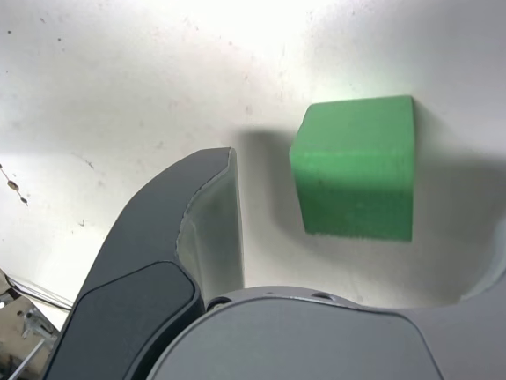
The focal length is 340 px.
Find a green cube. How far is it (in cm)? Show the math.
Position in the image: (356, 167)
Edges: (291, 166), (415, 169)
Span in pixels = √((415 - 291)² + (169 - 166)²) = 124 px
Physical span ≈ 3.5 cm
Depth = focal length × physical span / span in pixels = 340 × 3.5 / 124 = 9.6 cm
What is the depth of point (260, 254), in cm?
22.1
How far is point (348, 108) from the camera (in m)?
0.130
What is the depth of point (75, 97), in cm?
19.5
